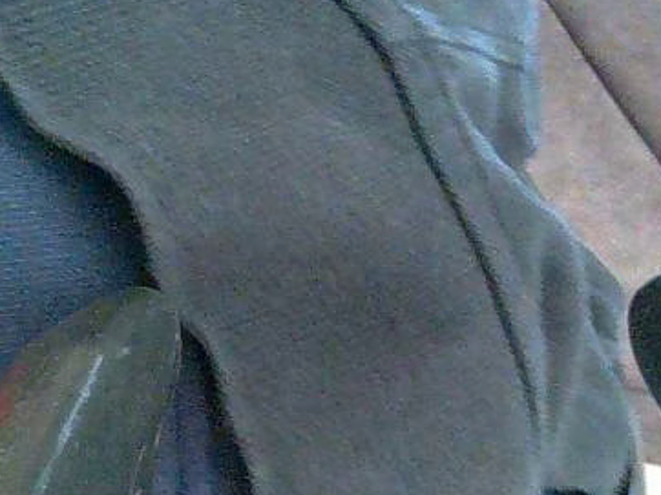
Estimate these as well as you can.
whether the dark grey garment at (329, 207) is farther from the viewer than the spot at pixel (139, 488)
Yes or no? yes
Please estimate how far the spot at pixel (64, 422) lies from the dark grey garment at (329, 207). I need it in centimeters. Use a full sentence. Measured point to point, the spot at pixel (64, 422) and the dark grey garment at (329, 207) are 6.1 cm apart.
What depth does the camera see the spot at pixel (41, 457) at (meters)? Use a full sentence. The z-distance from the camera to the spot at pixel (41, 457) is 0.059 m.
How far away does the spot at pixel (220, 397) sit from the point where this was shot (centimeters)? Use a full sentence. The spot at pixel (220, 397) sits 10.2 cm from the camera.
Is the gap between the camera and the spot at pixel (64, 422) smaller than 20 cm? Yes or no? yes
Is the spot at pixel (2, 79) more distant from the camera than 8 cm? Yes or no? yes
